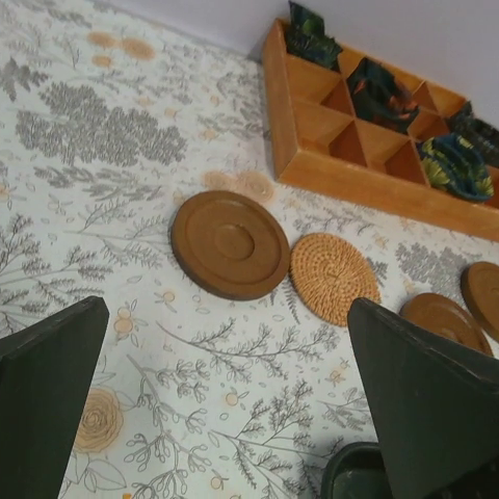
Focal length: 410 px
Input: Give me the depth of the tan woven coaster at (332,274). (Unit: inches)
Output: 15.1 inches
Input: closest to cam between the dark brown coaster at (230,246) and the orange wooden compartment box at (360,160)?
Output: the dark brown coaster
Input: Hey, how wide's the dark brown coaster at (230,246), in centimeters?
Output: 10.6 centimeters
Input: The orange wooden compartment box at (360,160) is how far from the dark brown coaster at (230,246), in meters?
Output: 0.193 meters
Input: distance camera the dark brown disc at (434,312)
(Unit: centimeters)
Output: 40.6 centimeters
